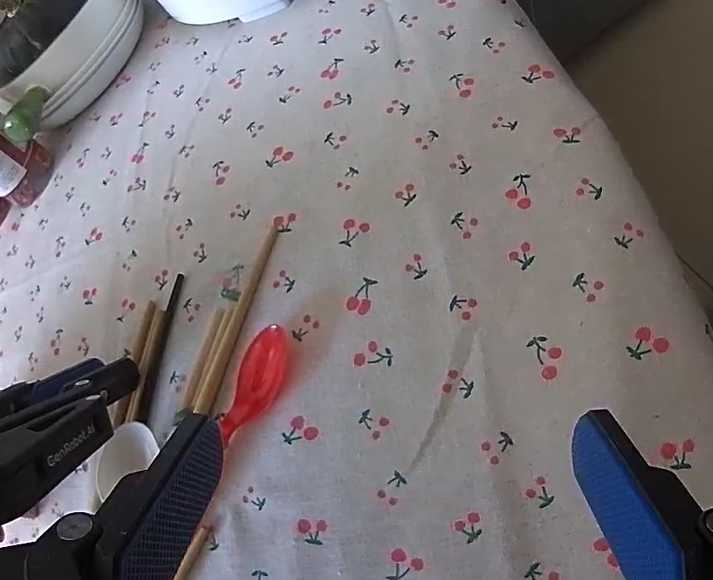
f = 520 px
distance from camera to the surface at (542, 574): 16.2 centimeters.
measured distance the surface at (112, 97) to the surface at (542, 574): 44.7 centimeters.
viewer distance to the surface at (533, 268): 21.0 centimeters.
